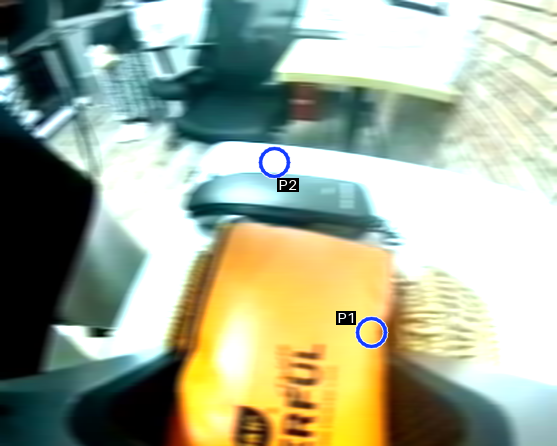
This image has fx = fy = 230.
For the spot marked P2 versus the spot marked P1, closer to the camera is the spot marked P1.
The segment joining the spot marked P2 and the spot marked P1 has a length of 26.9 centimeters.
